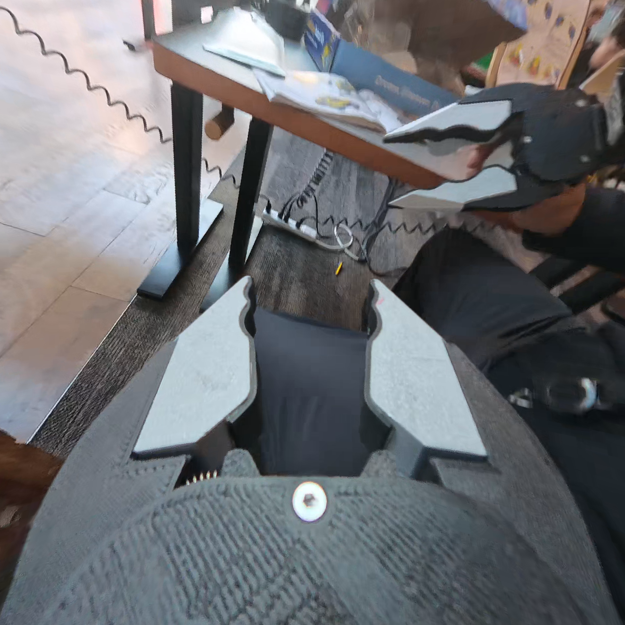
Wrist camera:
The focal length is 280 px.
Q: which of the spot at 562,332 and the spot at 0,101 does the camera see from farther away
a. the spot at 562,332
b. the spot at 0,101
A: b. the spot at 0,101
Q: Let me check the distance from the spot at 562,332 to the spot at 539,356.
a. 3.2 in
b. 4.7 in
A: a. 3.2 in
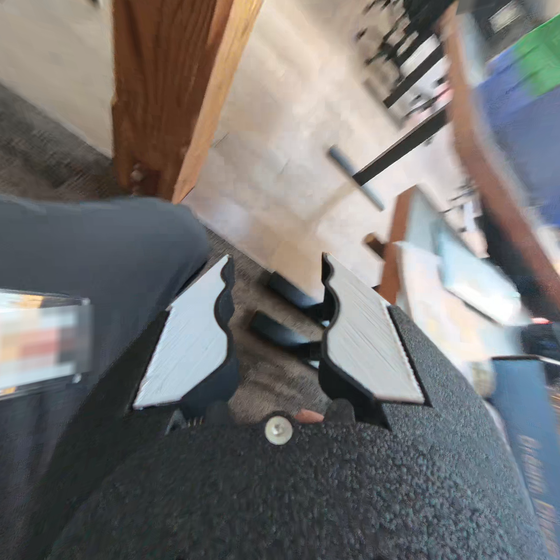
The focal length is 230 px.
Q: which of the spot at 400,69 and the spot at 127,7 does the camera see from farther away
a. the spot at 400,69
b. the spot at 127,7
A: a. the spot at 400,69
Q: Let me check the distance from the spot at 400,69 to the spot at 78,15.
a. 25.4 in
b. 110.1 in
c. 52.9 in
A: b. 110.1 in
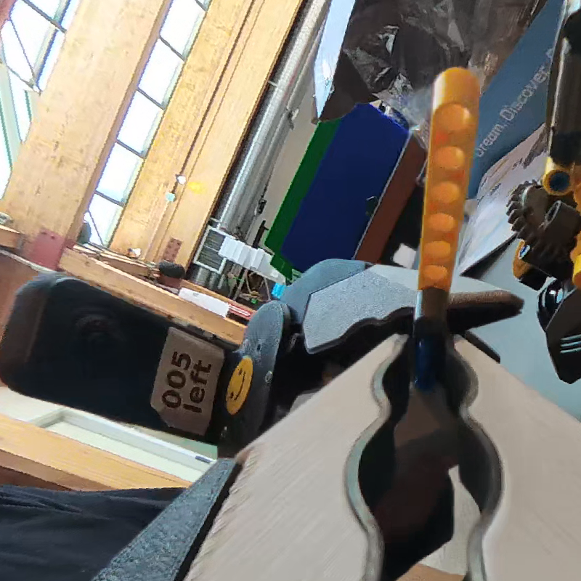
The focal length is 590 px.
Q: which of the spot at 304,203 and the spot at 383,436 does the camera see from farther away
a. the spot at 304,203
b. the spot at 383,436
A: a. the spot at 304,203
Q: Let me check the distance from the spot at 304,203 to the spot at 430,301.
a. 4.8 in
b. 32.8 in
c. 17.3 in
d. 9.1 in
A: b. 32.8 in
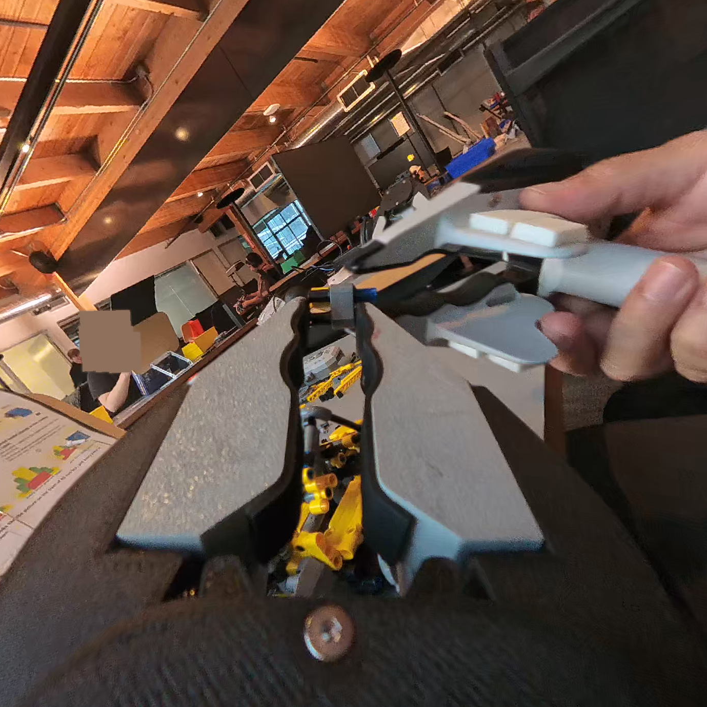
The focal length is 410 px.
Q: which of the spot at 565,665 and the spot at 510,218 does the camera see from farther away
a. the spot at 510,218
b. the spot at 565,665
A: a. the spot at 510,218
Q: Let me check the distance from the spot at 572,143 to the spot at 182,62.
a. 180.8 in
b. 84.5 in
A: a. 180.8 in
